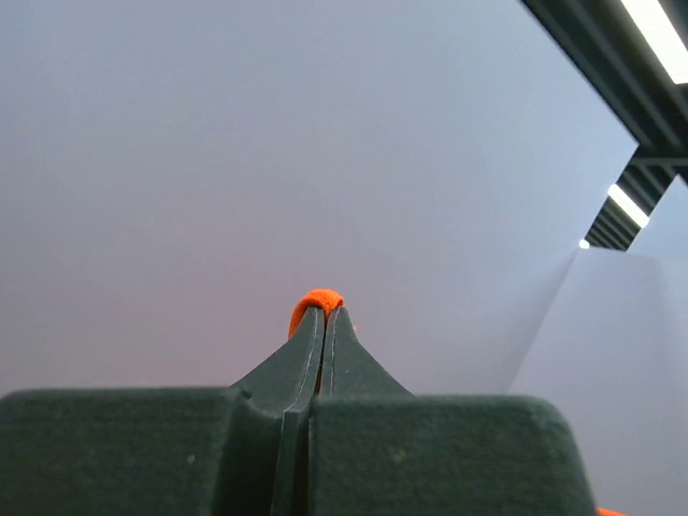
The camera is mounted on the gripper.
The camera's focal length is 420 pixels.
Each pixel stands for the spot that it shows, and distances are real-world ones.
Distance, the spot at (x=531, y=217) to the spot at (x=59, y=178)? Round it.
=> 78cm
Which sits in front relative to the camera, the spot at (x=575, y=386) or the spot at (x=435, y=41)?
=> the spot at (x=435, y=41)
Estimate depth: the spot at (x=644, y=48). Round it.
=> 153cm
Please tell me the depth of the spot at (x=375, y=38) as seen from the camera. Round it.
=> 57cm
